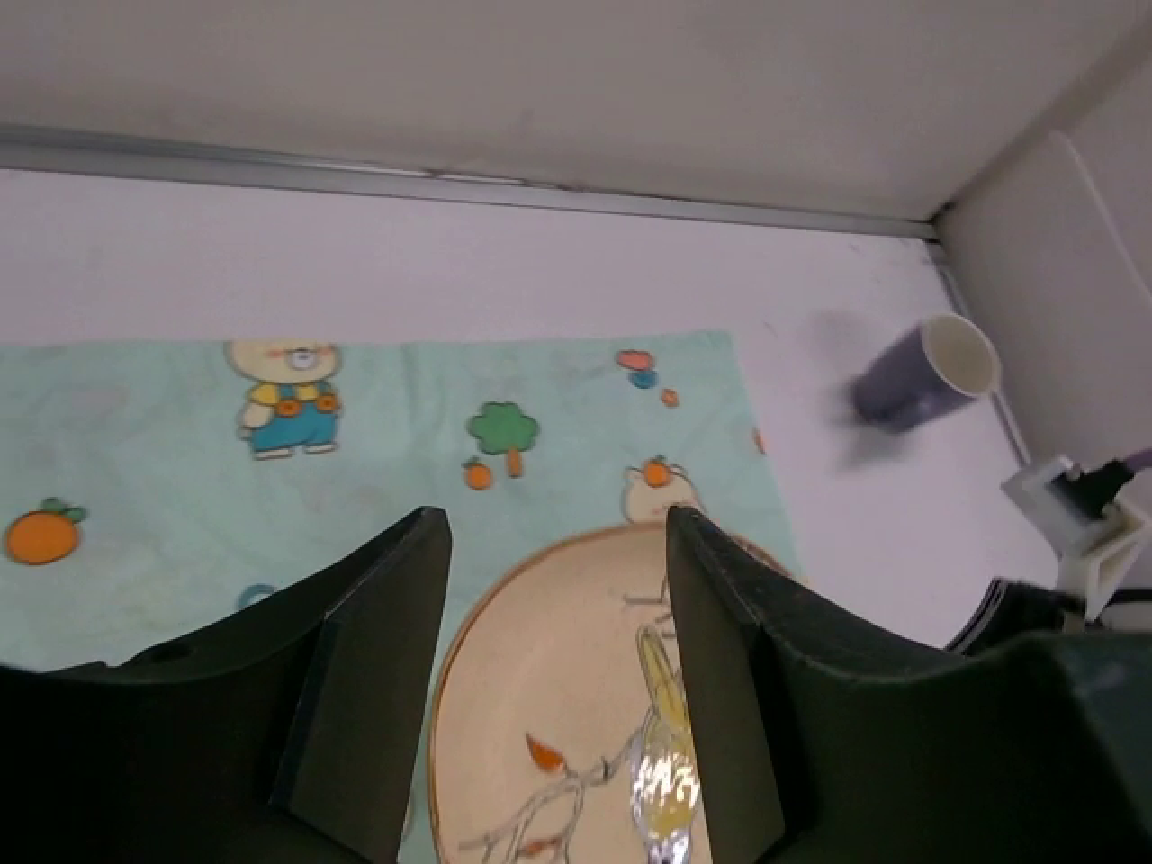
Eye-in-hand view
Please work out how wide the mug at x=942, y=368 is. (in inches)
2.9 inches
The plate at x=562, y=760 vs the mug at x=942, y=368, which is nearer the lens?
The plate
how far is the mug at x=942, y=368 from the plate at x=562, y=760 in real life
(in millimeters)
491 millimeters
